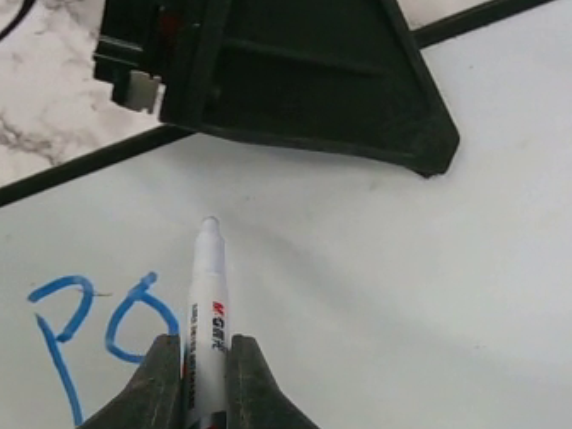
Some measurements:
From the look of it, pixel <276, 223> is 20.6 cm from the camera.
The image puts pixel <436, 228> at a depth of 21.0 cm.
The estimated distance from pixel <445, 222> to pixel <446, 188> is 1.1 cm.
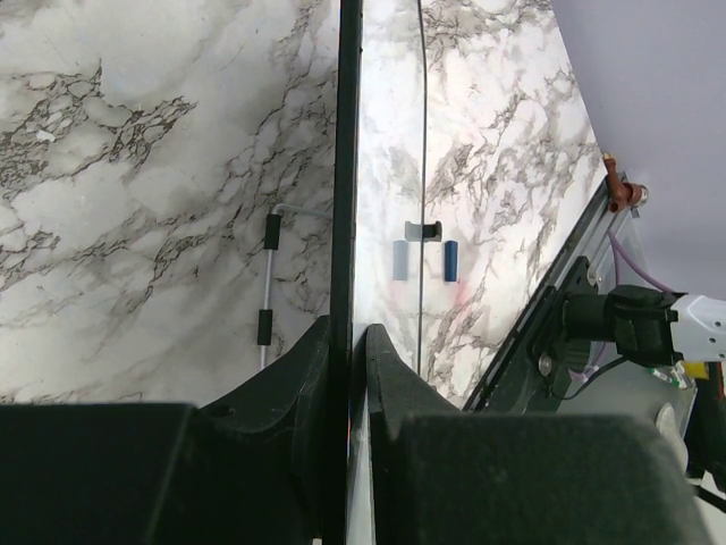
From the look of it, pixel <537, 166> is 58.4 cm from the camera.
The image puts pixel <618, 509> at a depth of 3.0 cm.
The estimated distance from pixel <537, 166> to pixel <197, 135> is 44.6 cm.
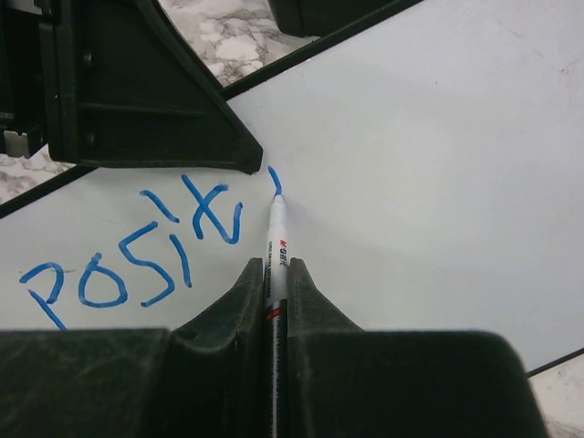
From the look of it, pixel <175, 297> is 20.3 cm from the camera.
The image puts pixel <560, 179> at a depth of 21.7 cm.
The estimated distance from pixel <560, 179> to pixel <78, 270> is 28.3 cm.
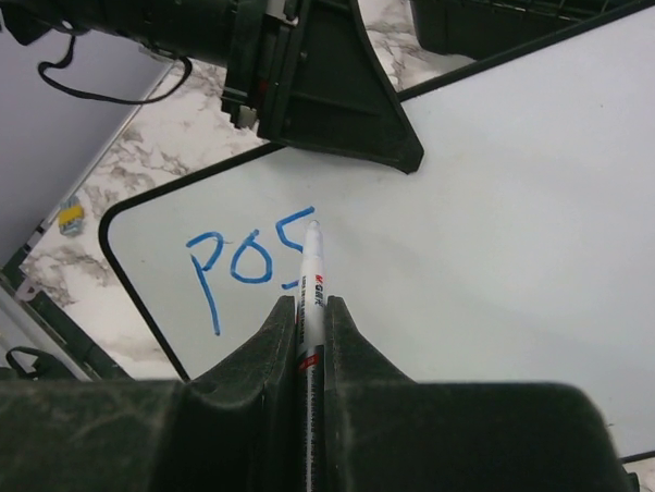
From the look of it, pixel <419, 59> is 49.4 cm from the camera.
The image puts pixel <318, 21> at a depth of 18.5 cm.
The estimated distance from pixel <419, 59> to pixel <81, 131> is 46.4 cm.
